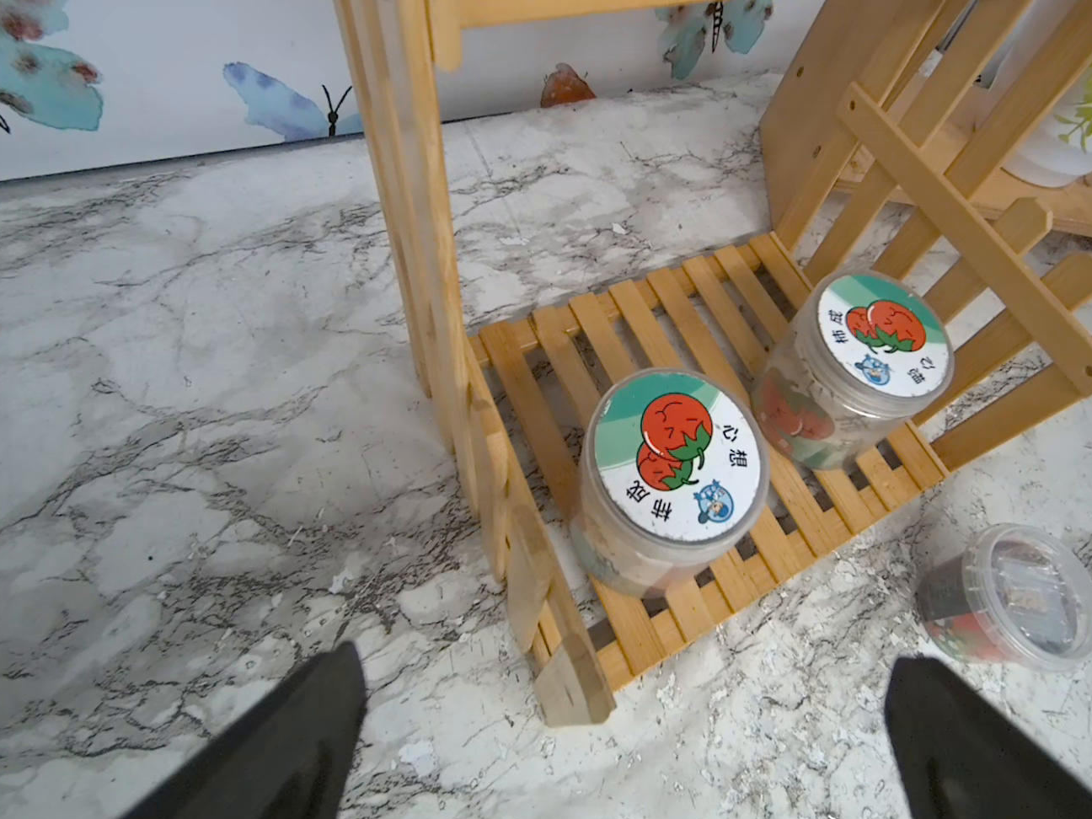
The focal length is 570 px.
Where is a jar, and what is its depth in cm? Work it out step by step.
Location: (674, 450)
Edge pixels: (580, 470), (765, 500)
Size in the image = √((765 − 580)² + (500 − 470)²) = 187 px
Real size ≈ 8.0 cm
Distance from the camera = focal length × real size / size in the image = 570 × 8.0 / 187 = 24.4 cm
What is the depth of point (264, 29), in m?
0.39
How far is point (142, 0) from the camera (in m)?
0.35
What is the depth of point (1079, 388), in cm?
28.5
